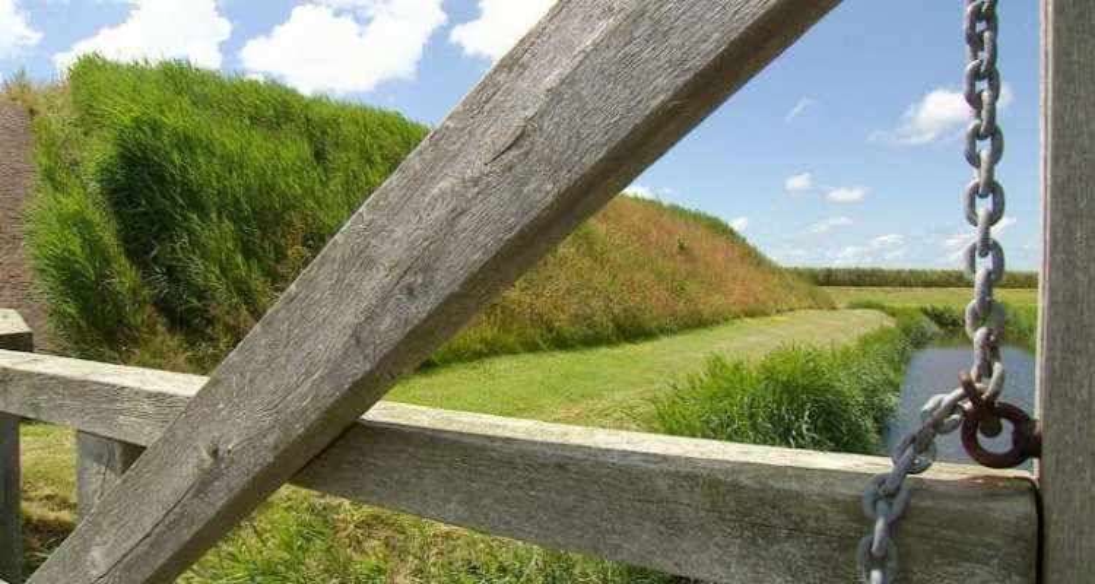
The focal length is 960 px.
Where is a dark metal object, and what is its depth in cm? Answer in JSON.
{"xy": [993, 428], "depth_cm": 94.0}
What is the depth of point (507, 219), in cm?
97.2
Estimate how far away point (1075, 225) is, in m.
0.90
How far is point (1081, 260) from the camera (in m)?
0.89
